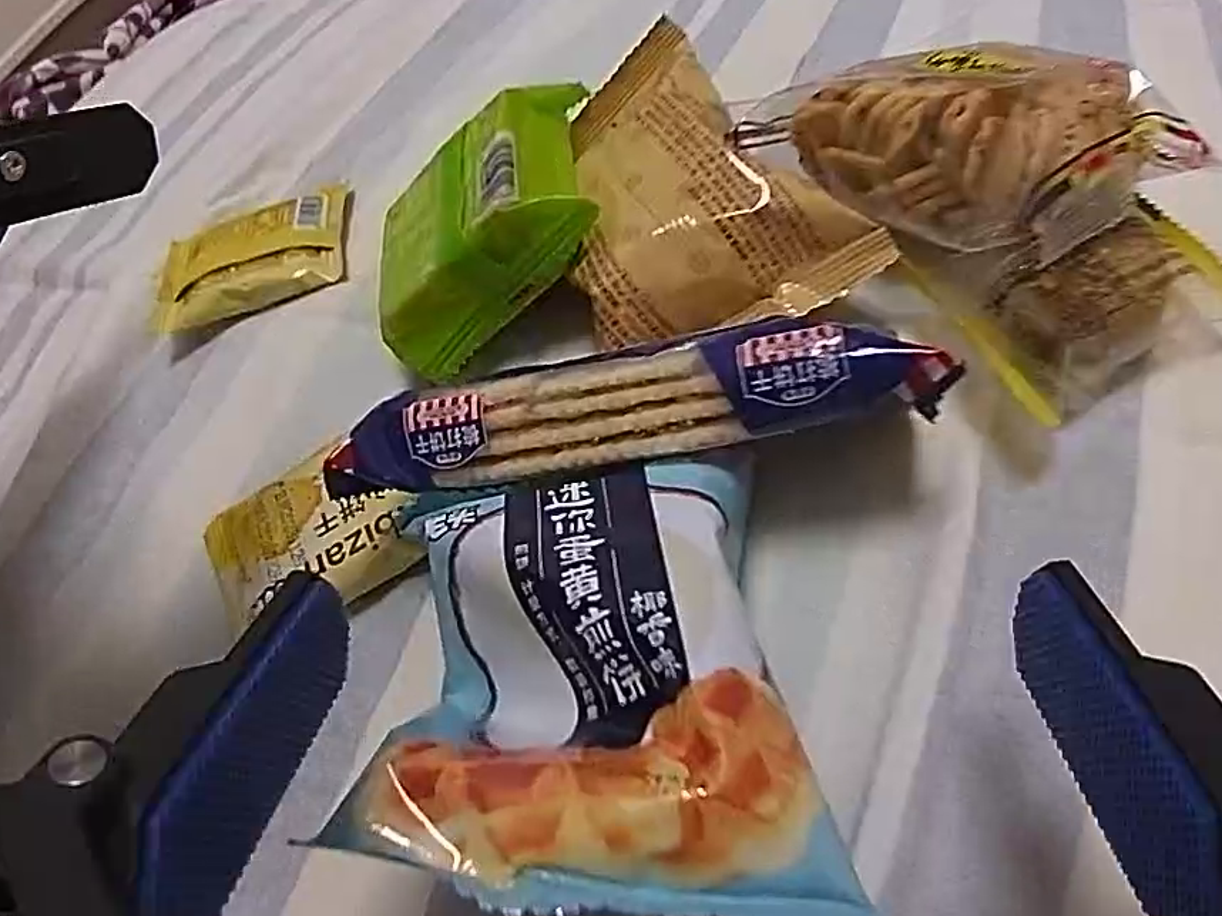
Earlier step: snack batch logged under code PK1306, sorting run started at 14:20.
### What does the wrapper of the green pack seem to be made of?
It seems to be made of thin, shiny plastic film.

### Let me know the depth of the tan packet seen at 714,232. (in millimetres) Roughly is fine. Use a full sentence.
The depth at the tan packet seen at 714,232 is 198 mm.

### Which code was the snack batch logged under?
PK1306

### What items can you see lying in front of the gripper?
Several wrapped snacks, including blue, green, tan and yellow packets and clear bags of biscuits, are lying on a striped cloth.

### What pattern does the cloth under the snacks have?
Pale stripes

